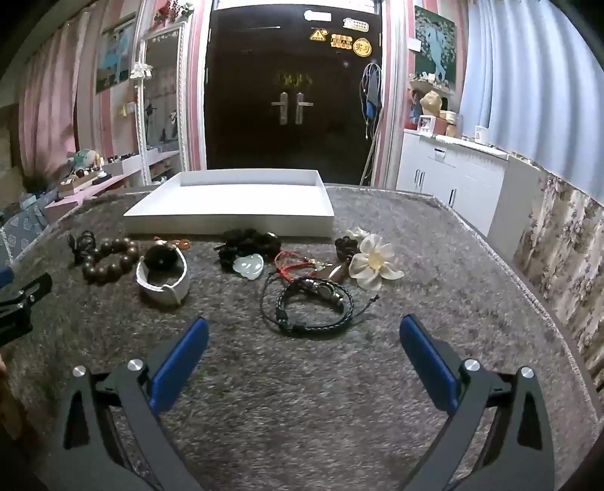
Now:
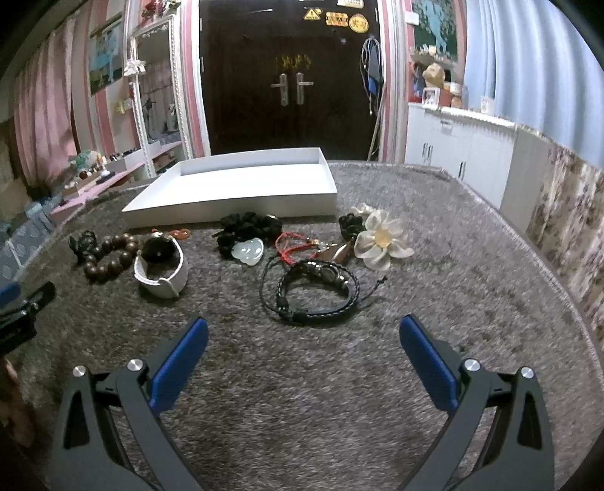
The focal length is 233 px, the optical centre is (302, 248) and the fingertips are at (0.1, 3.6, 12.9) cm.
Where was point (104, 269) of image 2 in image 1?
[103, 270]
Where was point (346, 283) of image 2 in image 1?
[342, 300]
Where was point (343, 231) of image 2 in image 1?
[339, 253]
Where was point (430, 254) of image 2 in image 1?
[418, 277]
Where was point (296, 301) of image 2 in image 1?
[295, 315]
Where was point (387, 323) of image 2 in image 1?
[378, 338]
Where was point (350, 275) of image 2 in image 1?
[345, 293]
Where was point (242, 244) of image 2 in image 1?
[243, 259]
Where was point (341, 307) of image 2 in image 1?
[336, 322]
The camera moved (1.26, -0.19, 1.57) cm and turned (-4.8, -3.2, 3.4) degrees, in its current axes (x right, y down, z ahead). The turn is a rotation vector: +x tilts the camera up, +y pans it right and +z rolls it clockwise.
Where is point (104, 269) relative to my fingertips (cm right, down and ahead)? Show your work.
Match in image 1: (103, 270)
Lens distortion: too large to triangulate
Estimated depth ≈ 20.7 cm
Right of the camera ≈ -24.2 cm
Down from the camera ≈ 2.6 cm
Offset = (right, down, depth) - fingertips = (-24.2, 2.6, 20.7) - (0.1, 3.6, 12.9) = (-24.3, -1.0, 7.8) cm
Between the fingers? no
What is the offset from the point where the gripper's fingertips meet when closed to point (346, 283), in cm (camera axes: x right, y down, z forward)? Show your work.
Match in image 1: (342, 300)
Lens distortion: small
With the camera's turn undone = (342, 300) rotated by (4.8, 3.2, -3.4) degrees = (357, 277)
Disparity in x = 357 - 346 = 11 px
Pixels from centre = 357 - 302 = 55 px
Depth = (focal length × move right - pixels from centre × move ahead) / disparity = (233 × 1.26 - 55 × 1.57) / 11 = (293.58 - 86.35) / 11 = 207.23 / 11 = 18.8 cm
Right of the camera = (x - centre x) × depth / focal length = (346 - 302) × 18.8 / 233 = 3.6 cm
Down from the camera = (y - centre y) × depth / focal length = (283 - 248) × 18.8 / 233 = 2.8 cm
Offset = (right, down, depth) - fingertips = (3.6, 2.8, 18.8) - (0.1, 3.6, 12.9) = (3.5, -0.8, 5.9) cm
Between the fingers? no
